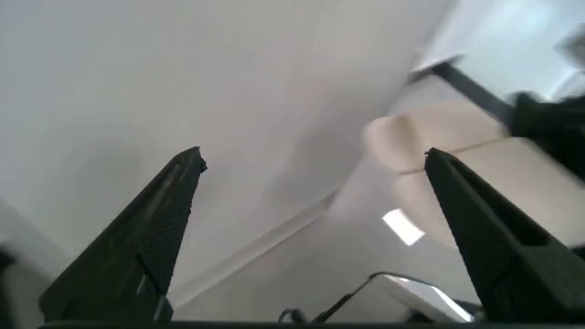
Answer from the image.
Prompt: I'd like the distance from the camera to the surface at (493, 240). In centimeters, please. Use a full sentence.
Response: Measured from the camera, the surface at (493, 240) is 8.1cm away.

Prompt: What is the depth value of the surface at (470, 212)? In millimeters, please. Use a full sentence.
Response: The surface at (470, 212) sits 93mm from the camera.

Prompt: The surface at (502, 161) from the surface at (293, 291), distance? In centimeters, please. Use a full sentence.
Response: A straight line from the surface at (502, 161) to the surface at (293, 291) would be 50.9cm long.

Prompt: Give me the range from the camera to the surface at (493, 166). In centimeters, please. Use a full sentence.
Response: The surface at (493, 166) has a depth from the camera of 27.5cm.

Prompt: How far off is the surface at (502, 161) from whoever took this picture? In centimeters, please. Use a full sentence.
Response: In camera coordinates, the surface at (502, 161) has a depth of 27.8cm.

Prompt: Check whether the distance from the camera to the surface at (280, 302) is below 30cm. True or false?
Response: false

